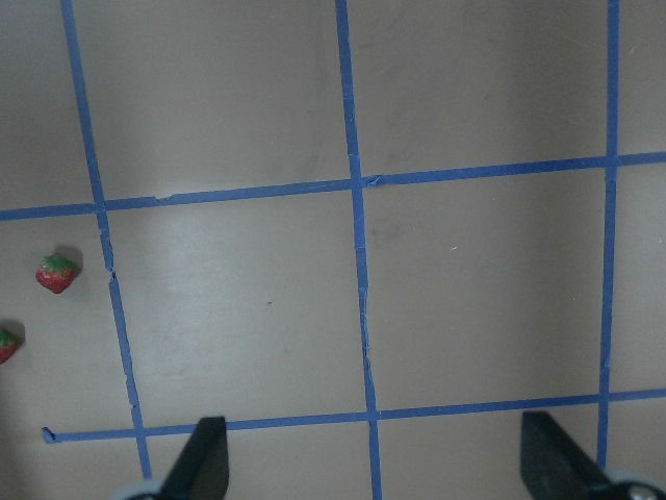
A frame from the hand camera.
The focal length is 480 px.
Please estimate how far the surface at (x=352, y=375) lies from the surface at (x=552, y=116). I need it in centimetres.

About 31.1 cm.

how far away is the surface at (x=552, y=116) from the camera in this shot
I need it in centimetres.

The camera is 44.0 cm from the surface at (x=552, y=116).

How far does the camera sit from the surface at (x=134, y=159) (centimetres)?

It's 45.1 cm away.

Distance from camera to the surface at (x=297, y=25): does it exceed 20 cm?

yes

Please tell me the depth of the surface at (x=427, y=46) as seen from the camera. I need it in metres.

0.430 m, roughly.

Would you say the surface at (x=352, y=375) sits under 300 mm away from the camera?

no

